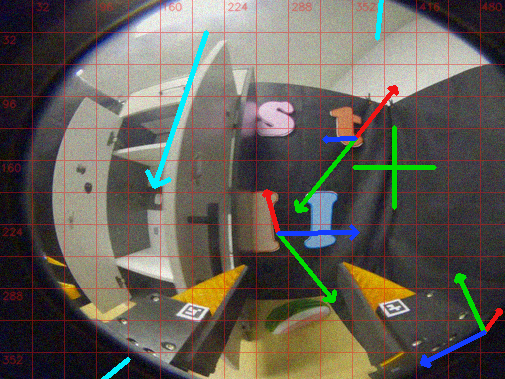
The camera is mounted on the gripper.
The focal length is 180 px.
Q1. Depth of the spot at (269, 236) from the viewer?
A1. 74.6 cm

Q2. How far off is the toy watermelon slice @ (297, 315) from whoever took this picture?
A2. 50.1 cm

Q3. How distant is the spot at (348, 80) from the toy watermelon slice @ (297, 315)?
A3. 238.3 cm

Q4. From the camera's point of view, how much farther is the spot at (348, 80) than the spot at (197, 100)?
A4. 120.7 cm

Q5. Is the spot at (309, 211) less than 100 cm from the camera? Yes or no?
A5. yes

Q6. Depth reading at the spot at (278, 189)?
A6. 75.7 cm

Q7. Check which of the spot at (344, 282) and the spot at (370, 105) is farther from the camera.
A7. the spot at (370, 105)

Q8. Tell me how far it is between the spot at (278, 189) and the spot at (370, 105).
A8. 85.2 cm

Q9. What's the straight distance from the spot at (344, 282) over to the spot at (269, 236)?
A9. 65.8 cm

